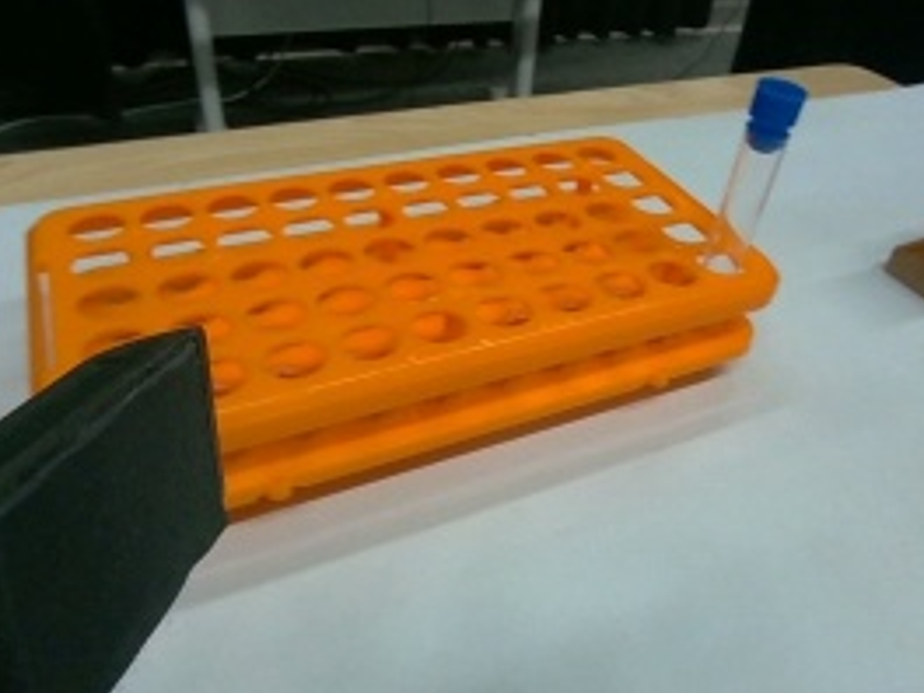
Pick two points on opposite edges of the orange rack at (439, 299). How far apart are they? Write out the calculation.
Actual span ≈ 24.3 cm
Edges: (32, 376), (773, 268)
Span in pixels = √((773 - 32)² + (376 - 268)²) = 749 px
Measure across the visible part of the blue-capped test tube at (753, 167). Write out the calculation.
Actual span ≈ 6.9 cm
Edges: (715, 271), (786, 80)
Span in pixels = √((786 - 715)² + (271 - 80)²) = 204 px
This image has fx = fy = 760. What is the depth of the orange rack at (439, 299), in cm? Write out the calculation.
Distance from the camera = focal length · actual span / span in pixels = 760 · 24.3 / 749 = 24.7 cm
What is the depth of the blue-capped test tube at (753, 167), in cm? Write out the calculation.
Distance from the camera = focal length · actual span / span in pixels = 760 · 6.9 / 204 = 25.7 cm
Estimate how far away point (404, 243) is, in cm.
27.2
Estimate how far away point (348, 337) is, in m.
0.231
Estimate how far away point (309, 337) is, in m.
0.228
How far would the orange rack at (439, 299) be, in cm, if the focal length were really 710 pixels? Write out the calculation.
Distance from the camera = focal length · actual span / span in pixels = 710 · 24.3 / 749 = 23.0 cm
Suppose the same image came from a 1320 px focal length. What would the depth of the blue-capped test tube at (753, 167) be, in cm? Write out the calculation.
Distance from the camera = focal length · actual span / span in pixels = 1320 · 6.9 / 204 = 44.6 cm
